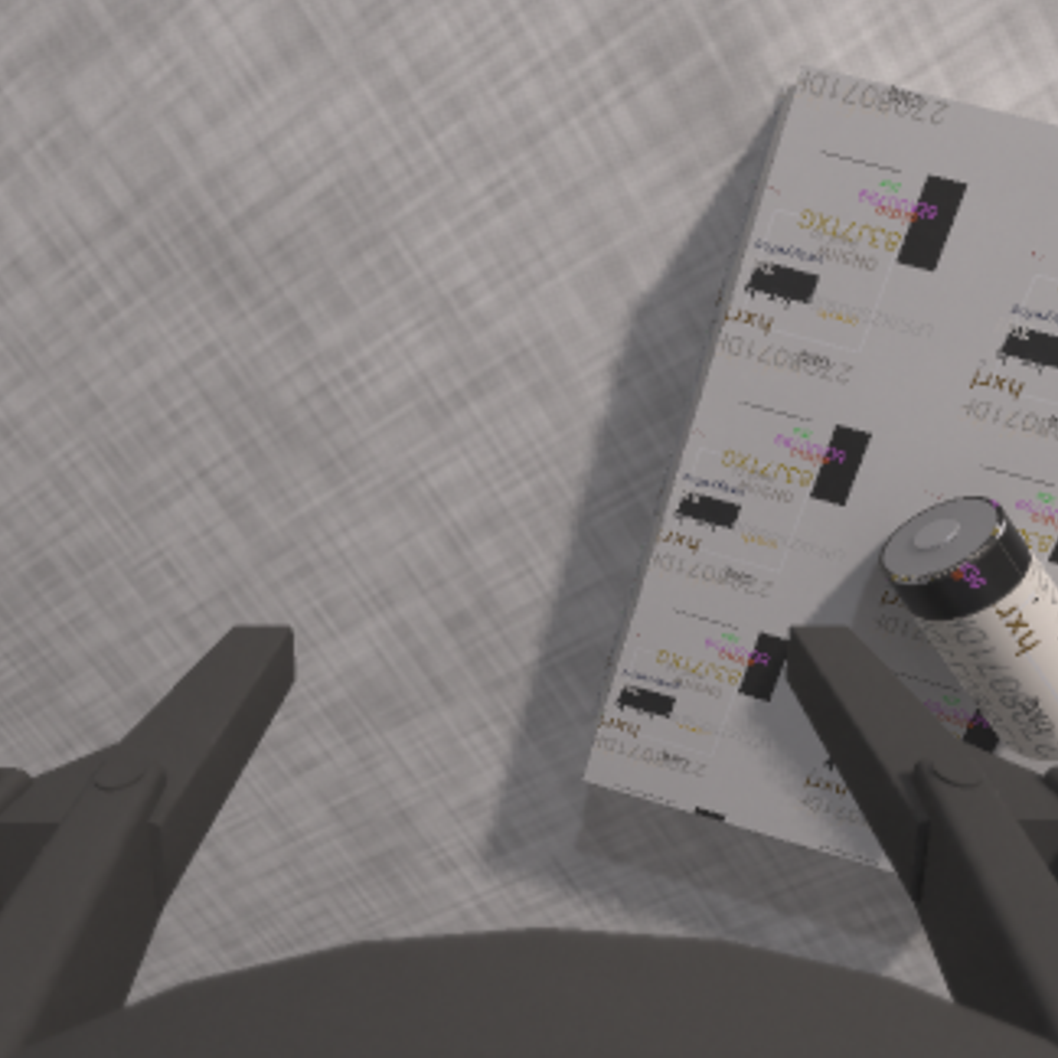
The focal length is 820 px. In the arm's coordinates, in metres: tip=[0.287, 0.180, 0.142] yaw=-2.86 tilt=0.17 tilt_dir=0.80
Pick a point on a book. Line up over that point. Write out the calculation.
Book: at (971, 373)
Spot straight below the gripper: (607, 404)
Offset right in the picture ≈ 0.096 m
Offset up in the picture ≈ 0.021 m
Picture right, in the arm's axes = (cos(yaw), sin(yaw)) = (cos(-2.86), sin(-2.86)) = (-0.961, -0.278)
Picture up, in the arm's axes = (-sin(yaw), cos(yaw)) = (0.278, -0.961)
Move = offset right · picture right + offset up · picture up = 0.096 · (-0.961, -0.278) + 0.021 · (0.278, -0.961) = (-0.086, -0.047) m
New position = tip + move = (0.287, 0.180) + (-0.086, -0.047) = (0.201, 0.133) m
Distance to move = √((-0.086)² + (-0.047)²) = 0.098 m
Lined up before the move (within 0.02 m)? 0.098 ≥ 0.02, so no
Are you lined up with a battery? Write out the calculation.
Battery: at (1004, 628)
Spot straight below the gripper: (607, 404)
Offset right in the picture ≈ 0.100 m
Offset up in the picture ≈ -0.033 m
Picture right, in the arm's axes = (cos(yaw), sin(yaw)) = (cos(-2.86), sin(-2.86)) = (-0.961, -0.278)
Picture up, in the arm's axes = (-sin(yaw), cos(yaw)) = (0.278, -0.961)
Move = offset right · picture right + offset up · picture up = 0.100 · (-0.961, -0.278) + (-0.033) · (0.278, -0.961) = (-0.105, 0.004) m
New position = tip + move = (0.287, 0.180) + (-0.105, 0.004) = (0.182, 0.184) m
Distance to move = √((-0.105)² + 0.004²) = 0.105 m
Lined up (within 0.02 m)? 0.105 ≥ 0.02, so no
